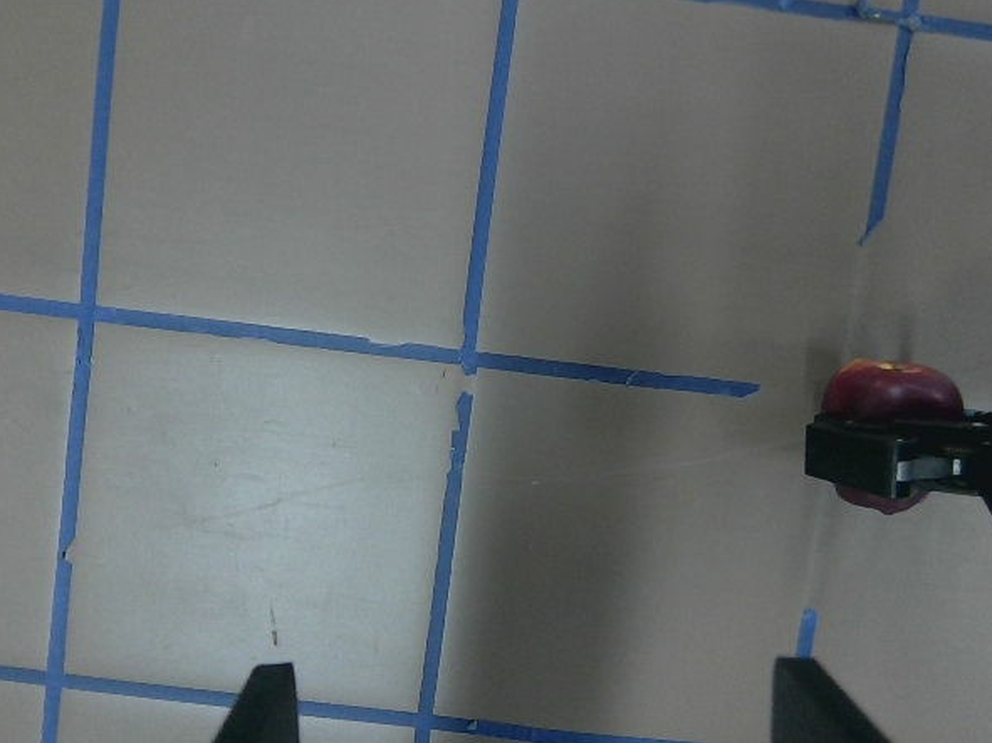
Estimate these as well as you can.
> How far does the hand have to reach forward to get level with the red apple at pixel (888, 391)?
Estimated 272 millimeters.
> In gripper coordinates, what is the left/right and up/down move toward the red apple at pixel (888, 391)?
Shift 215 millimeters to the right and 30 millimeters up.
